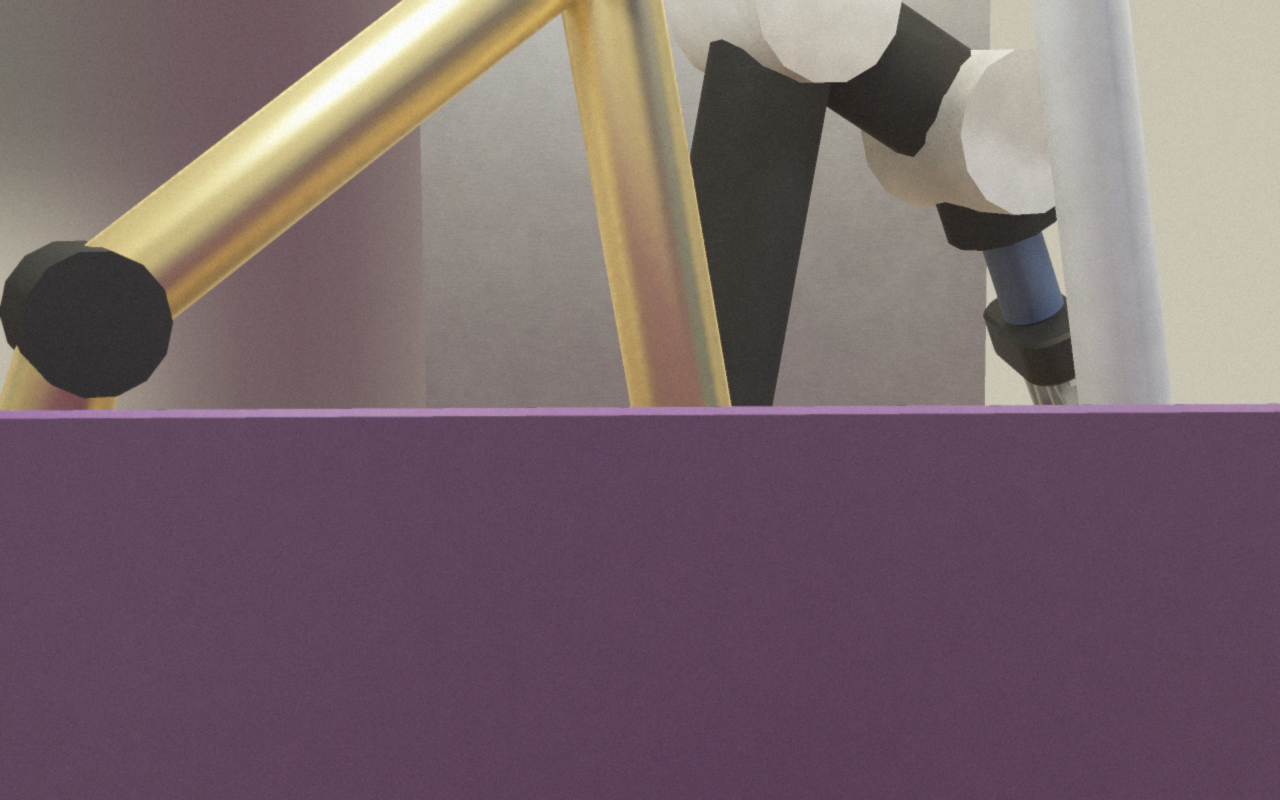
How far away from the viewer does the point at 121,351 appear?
108.3cm

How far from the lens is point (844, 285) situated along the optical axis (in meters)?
2.52

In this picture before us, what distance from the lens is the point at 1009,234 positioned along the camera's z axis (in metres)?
1.54

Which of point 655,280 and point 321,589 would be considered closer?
point 321,589

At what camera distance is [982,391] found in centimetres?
253.3

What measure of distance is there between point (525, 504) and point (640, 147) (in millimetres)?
400

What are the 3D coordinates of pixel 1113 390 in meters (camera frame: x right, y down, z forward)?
(0.278, -0.006, 1.353)

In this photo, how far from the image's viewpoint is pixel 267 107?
1139 millimetres

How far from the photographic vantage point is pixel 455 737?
85.7 cm

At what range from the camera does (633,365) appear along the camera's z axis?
1.24 meters

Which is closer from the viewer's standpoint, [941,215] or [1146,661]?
[1146,661]

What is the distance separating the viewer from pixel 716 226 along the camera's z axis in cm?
147.5

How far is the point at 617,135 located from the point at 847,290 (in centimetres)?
133.8

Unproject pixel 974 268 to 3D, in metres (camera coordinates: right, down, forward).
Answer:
(0.365, -0.143, 2.514)

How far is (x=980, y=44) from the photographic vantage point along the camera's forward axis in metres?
2.48

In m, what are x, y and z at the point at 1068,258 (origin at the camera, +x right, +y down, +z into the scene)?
(0.251, -0.083, 1.348)

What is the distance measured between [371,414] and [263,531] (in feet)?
0.19

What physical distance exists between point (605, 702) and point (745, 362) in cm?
64.5

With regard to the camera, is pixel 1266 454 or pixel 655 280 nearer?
pixel 1266 454

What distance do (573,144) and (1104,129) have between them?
124.3 centimetres

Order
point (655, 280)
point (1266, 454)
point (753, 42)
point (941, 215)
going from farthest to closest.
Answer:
1. point (941, 215)
2. point (753, 42)
3. point (655, 280)
4. point (1266, 454)

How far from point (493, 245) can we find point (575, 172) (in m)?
0.12

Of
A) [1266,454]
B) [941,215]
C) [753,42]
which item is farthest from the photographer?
[941,215]
